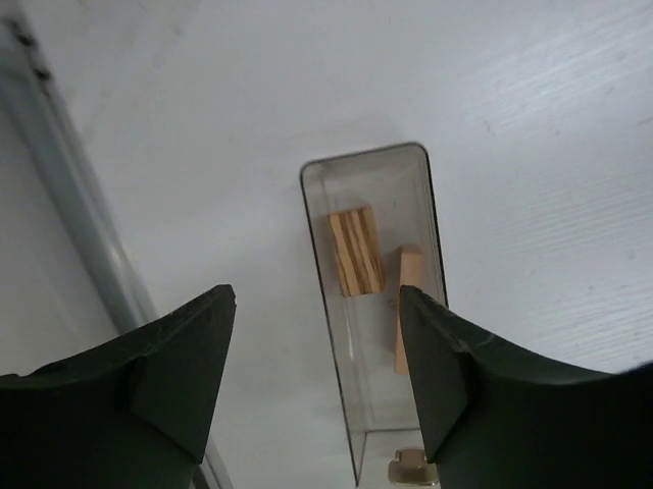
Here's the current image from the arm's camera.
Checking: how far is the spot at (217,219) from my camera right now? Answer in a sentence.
It's roughly 33.4 cm from the lens.

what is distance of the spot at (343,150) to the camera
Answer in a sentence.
Its depth is about 30.3 cm.

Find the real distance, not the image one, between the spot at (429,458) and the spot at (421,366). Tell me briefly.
Close to 2.5 cm.

